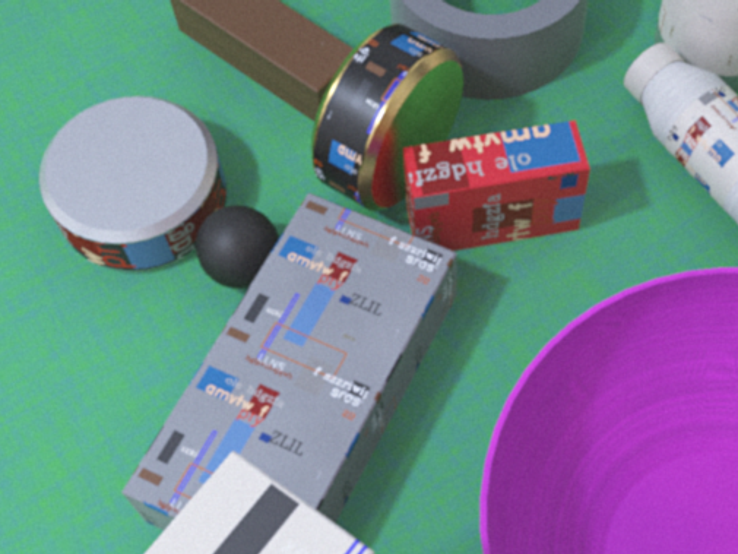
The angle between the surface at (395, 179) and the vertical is 0 degrees.
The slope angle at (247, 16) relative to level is 0 degrees.
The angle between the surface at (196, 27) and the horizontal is 90 degrees.
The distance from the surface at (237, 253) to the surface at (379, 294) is 0.07 m.
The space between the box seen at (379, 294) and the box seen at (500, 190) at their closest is 0.01 m.
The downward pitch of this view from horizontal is 60 degrees.
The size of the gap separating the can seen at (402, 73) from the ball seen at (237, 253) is 0.03 m.
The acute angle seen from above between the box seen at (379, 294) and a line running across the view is 63 degrees.
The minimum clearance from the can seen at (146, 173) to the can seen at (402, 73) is 0.05 m.
